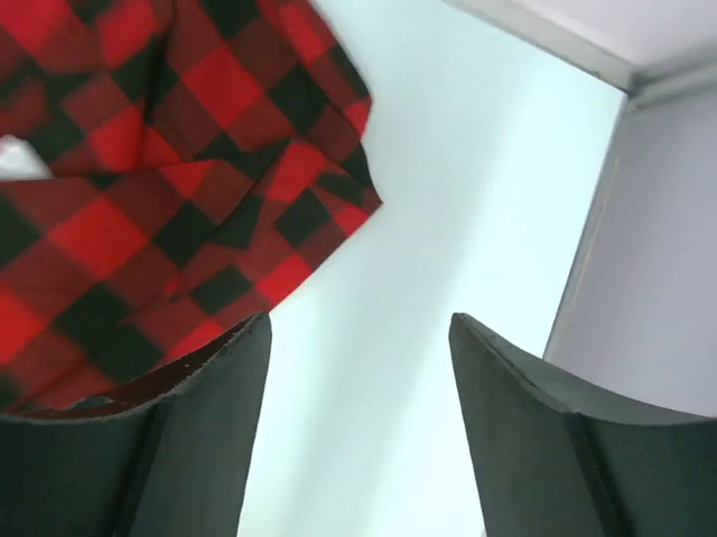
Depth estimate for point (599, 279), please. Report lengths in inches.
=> About 15.8 in.
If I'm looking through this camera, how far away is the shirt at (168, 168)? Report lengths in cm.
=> It's 30.7 cm away.
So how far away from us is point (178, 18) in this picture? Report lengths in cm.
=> Point (178, 18) sits about 30.4 cm away.
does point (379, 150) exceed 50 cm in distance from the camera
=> no
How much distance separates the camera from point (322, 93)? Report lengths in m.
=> Depth: 0.339 m.
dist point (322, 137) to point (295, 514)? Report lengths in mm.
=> 308 mm or so.
